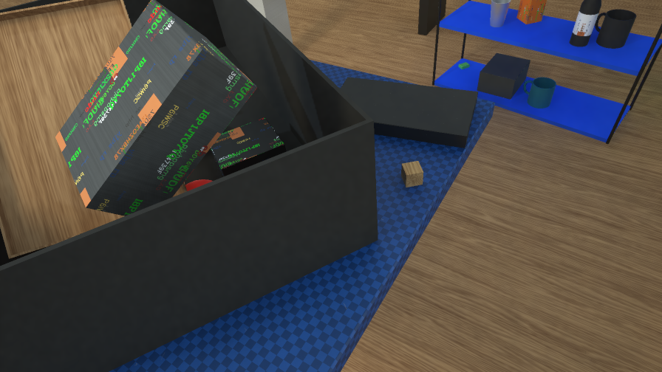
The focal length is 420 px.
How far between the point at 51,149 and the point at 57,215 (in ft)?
0.233

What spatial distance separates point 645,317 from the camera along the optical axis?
1.078m

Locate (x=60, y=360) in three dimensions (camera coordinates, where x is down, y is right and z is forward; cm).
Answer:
(15.3, -23.6, 36.3)

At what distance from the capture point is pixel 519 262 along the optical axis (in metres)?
1.231

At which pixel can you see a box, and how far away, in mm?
(246, 146), 567 mm

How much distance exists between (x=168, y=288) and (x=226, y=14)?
1.780 ft

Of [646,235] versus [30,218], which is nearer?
[30,218]

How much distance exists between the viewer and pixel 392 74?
2.041m

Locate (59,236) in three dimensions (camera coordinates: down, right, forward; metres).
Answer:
(0.051, -0.274, 0.420)

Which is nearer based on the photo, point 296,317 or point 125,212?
point 125,212

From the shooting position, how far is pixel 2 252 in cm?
49.0

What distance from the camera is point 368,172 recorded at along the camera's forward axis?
0.399 m

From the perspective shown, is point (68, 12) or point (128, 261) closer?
point (128, 261)

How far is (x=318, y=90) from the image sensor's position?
446mm

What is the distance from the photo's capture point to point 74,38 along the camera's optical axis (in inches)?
18.20

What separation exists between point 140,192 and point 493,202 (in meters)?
1.264

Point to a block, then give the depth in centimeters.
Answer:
[411,173], 52.0 centimeters

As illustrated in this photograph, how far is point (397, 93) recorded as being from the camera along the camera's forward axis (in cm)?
64.7

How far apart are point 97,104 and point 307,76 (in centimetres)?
21.0
